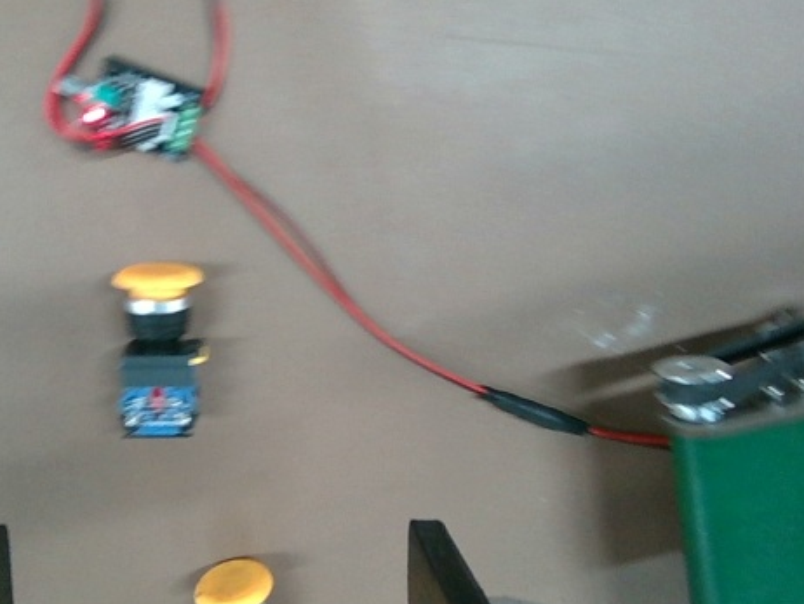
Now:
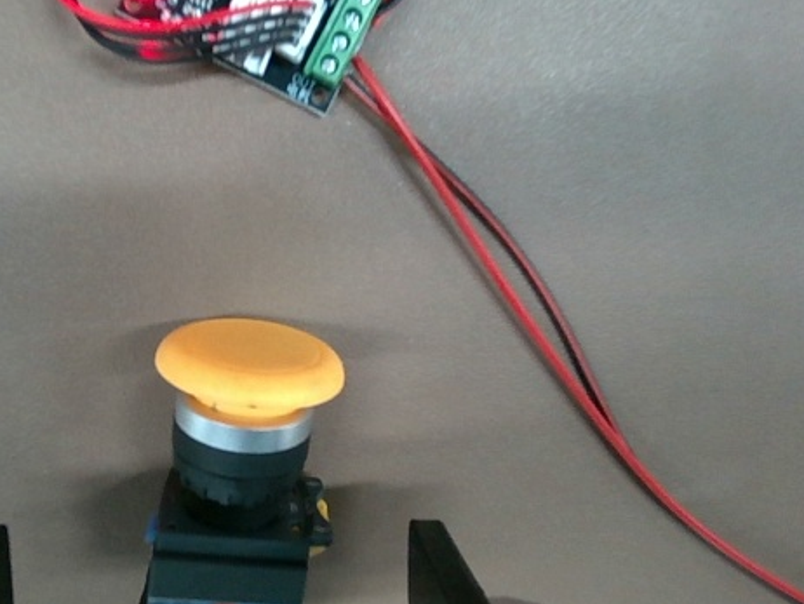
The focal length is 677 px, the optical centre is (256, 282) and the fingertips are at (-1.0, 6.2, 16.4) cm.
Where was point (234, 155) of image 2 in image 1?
[141, 187]
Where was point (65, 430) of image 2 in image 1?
[74, 329]
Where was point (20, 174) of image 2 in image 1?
[41, 206]
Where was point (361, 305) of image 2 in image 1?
[209, 252]
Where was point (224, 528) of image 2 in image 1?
[154, 351]
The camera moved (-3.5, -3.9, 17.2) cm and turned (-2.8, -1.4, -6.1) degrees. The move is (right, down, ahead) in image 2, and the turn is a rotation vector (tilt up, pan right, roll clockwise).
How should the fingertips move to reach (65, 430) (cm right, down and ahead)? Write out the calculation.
Match in image 1: (74, 329)
Lens distortion: small
Without the rotation = (74, 329) rotated by (2.8, 1.4, 6.1) degrees = (90, 277)
Disparity in y = 277 - 430 = -153 px
Pixels from centre = 277 - 282 = -5 px
Depth = (focal length · move down - pixels from centre · move ahead) / disparity = (677 · (-3.9) - (-5) · 17.2) / (-153) = (-2640.3 - (-86)) / (-153) = -2554.3 / (-153) = 16.7 cm
Right of the camera = (x - centre x) · depth / focal length = (65 - 256) · 16.7 / 677 = -4.7 cm
Down from the camera = (y - centre y) · depth / focal length = (430 - 282) · 16.7 / 677 = 3.7 cm
From the fingertips = (right, down, depth) - fingertips = (-4.7, 3.7, 16.7) - (-1.0, 6.2, 16.4) = (-3.7, -2.5, 0.3) cm
Would the fingertips close on that exact spot? no
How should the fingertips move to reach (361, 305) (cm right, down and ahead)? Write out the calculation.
Match in image 1: (209, 252)
Lens distortion: small
Without the rotation = (209, 252) rotated by (2.8, 1.4, 6.1) degrees = (231, 215)
Disparity in x = 231 - 361 = -130 px
Pixels from centre = 231 - 256 = -25 px
Depth = (focal length · move right - pixels from centre · move ahead) / disparity = (677 · (-3.5) - (-25) · 17.2) / (-130) = (-2369.5 - (-430)) / (-130) = -1939.5 / (-130) = 14.9 cm
Right of the camera = (x - centre x) · depth / focal length = (361 - 256) · 14.9 / 677 = 2.3 cm
Down from the camera = (y - centre y) · depth / focal length = (305 - 282) · 14.9 / 677 = 0.5 cm
From the fingertips = (right, down, depth) - fingertips = (2.3, 0.5, 14.9) - (-1.0, 6.2, 16.4) = (3.3, -5.7, -1.5) cm
Would the fingertips close on that exact spot? no
